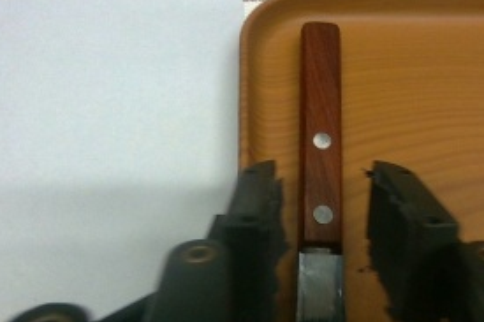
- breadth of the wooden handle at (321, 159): 0.013m
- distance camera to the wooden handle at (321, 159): 0.127m
